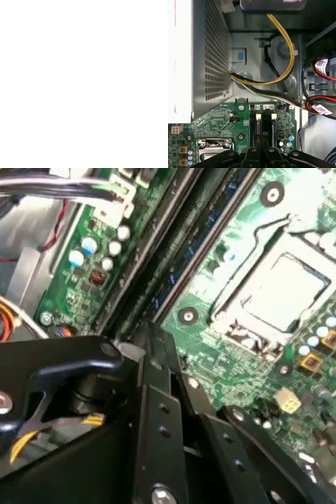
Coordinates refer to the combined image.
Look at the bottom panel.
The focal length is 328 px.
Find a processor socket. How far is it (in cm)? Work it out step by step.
Pixel: (279, 292)
Edge pixels: (238, 342), (313, 246)
Apparent span = sqrt((313 - 238)**2 + (342 - 246)**2) = 122 px
True span ~ 6.5 cm
Distance from the camera = focal length * true span / apparent span = 328 * 6.5 / 122 = 17.5 cm
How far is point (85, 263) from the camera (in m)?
0.176
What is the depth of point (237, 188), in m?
0.154
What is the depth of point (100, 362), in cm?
11.0
